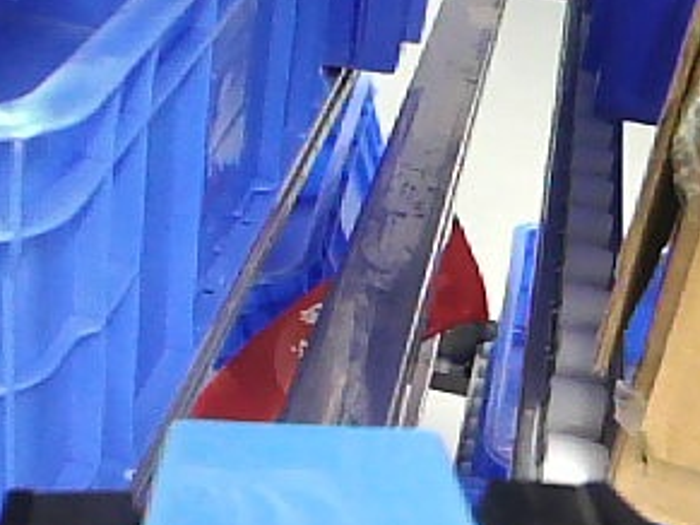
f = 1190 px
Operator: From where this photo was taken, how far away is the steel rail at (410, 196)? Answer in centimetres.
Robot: ~53.9 cm
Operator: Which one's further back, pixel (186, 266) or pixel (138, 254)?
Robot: Pixel (186, 266)
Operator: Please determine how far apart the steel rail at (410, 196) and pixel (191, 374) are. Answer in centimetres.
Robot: ~14.8 cm
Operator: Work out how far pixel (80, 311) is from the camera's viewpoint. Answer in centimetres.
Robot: ~31.3 cm
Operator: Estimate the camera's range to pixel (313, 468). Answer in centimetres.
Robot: ~10.9 cm
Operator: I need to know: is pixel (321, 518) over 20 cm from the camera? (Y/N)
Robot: N
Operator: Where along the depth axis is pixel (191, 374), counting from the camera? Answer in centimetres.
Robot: ~43.9 cm
